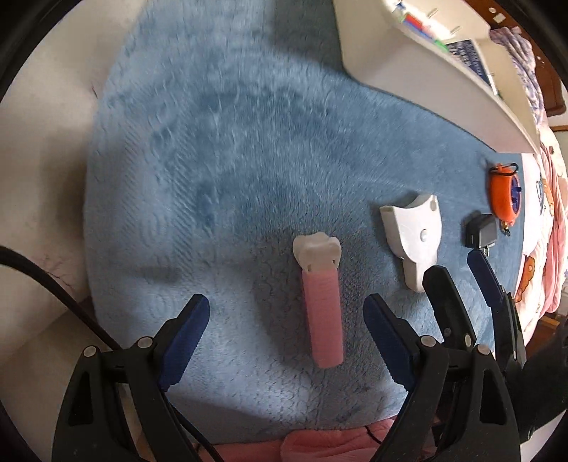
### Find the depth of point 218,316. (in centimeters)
14.3 cm

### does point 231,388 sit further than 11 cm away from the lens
yes

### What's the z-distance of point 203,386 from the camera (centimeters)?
14.8 cm

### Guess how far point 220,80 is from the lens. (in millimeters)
123 mm

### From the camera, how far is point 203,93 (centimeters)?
12.2 cm

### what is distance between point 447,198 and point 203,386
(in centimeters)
28.8 cm

